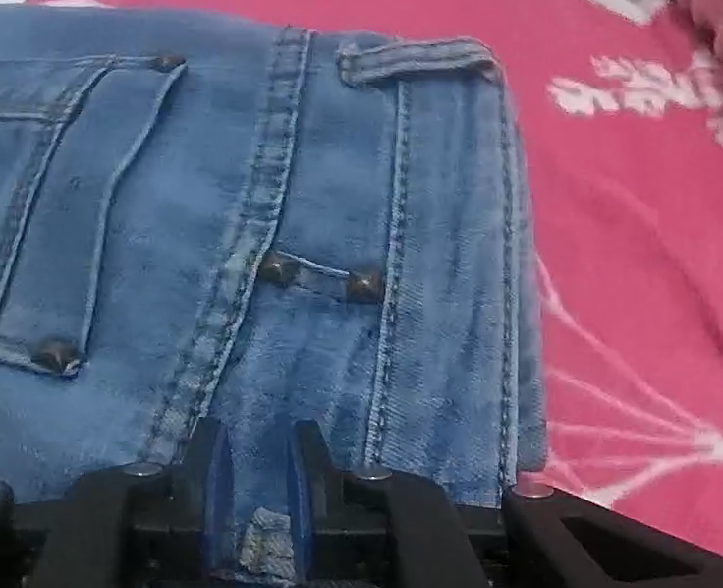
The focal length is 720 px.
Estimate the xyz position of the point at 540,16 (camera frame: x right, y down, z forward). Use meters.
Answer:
(0.103, -0.151, 0.376)

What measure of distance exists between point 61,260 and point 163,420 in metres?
0.056

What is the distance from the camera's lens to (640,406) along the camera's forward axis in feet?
0.725

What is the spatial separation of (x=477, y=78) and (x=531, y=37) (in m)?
0.160

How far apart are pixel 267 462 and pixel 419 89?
0.398ft

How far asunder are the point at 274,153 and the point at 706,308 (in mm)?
164

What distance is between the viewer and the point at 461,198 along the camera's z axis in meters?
0.202

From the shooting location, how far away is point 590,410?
0.219 metres

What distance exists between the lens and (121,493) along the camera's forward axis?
3.53 inches

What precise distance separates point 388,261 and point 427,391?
39mm

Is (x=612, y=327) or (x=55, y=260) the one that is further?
(x=612, y=327)

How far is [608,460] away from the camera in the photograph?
209mm

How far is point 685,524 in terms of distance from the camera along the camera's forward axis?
0.650 feet

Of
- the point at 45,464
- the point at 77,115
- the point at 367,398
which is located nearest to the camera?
the point at 45,464

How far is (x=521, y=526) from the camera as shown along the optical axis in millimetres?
86

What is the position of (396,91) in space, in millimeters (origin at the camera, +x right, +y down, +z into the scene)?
(12, -62, 219)

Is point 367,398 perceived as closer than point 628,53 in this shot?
Yes

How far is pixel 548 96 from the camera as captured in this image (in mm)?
320

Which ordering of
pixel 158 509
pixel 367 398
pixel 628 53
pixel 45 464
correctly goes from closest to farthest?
pixel 158 509 → pixel 45 464 → pixel 367 398 → pixel 628 53

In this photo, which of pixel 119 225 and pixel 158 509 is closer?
pixel 158 509

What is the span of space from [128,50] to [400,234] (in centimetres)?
11.7

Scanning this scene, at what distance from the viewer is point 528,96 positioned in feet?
1.038

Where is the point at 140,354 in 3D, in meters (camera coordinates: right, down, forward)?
(-0.055, 0.016, 0.178)
